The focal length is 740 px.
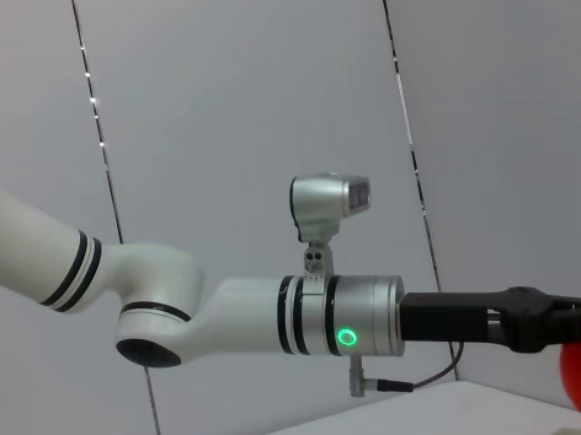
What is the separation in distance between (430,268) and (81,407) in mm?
478

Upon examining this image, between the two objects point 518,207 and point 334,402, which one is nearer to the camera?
point 518,207

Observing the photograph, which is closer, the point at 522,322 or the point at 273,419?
the point at 522,322

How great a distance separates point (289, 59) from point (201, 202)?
218mm

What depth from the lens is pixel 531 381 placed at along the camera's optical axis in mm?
877

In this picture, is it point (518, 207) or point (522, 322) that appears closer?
point (522, 322)

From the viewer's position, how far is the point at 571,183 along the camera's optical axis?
2.463 feet

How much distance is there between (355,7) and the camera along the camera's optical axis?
98.6cm

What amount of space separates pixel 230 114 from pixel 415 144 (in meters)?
0.255

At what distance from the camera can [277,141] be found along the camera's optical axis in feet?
3.106

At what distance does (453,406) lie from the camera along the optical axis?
90.6 cm

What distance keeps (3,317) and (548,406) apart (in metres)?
0.618

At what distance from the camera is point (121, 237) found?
2.901ft

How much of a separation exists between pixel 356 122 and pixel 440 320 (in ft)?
1.669

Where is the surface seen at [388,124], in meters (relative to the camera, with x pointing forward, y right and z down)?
(0.995, 0.130, -0.124)

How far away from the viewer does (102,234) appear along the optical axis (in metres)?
0.878

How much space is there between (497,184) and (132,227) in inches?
16.92

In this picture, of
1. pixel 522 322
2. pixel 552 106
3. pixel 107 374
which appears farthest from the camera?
pixel 107 374

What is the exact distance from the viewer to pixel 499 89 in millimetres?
826

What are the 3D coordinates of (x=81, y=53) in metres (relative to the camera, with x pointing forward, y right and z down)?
(0.875, -0.245, -0.193)

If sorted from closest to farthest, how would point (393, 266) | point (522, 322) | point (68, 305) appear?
point (522, 322) < point (68, 305) < point (393, 266)

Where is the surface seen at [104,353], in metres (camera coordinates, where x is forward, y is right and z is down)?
(0.877, -0.220, 0.160)

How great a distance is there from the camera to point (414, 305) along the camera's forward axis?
0.519m
